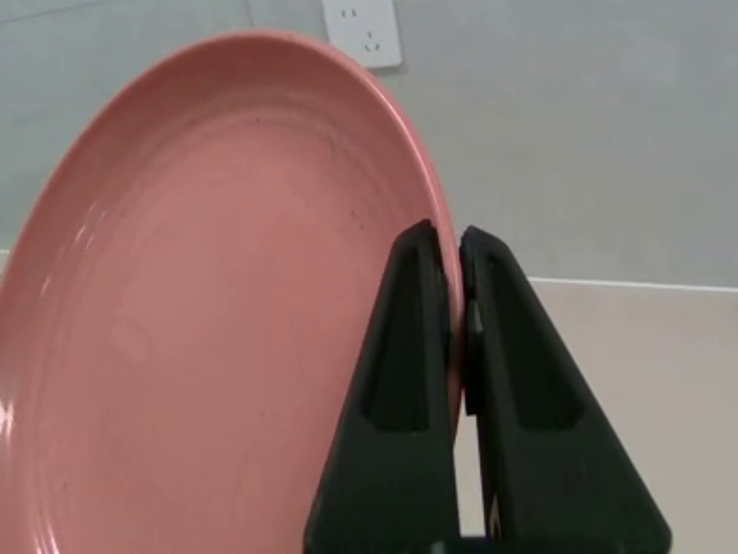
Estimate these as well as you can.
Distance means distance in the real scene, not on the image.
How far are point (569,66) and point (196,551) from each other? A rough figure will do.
23in

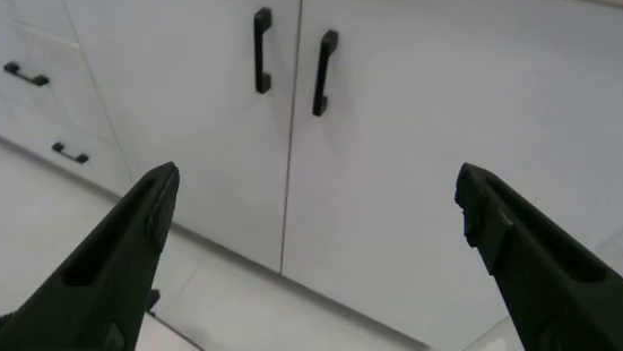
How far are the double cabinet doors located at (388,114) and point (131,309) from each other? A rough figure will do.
15in

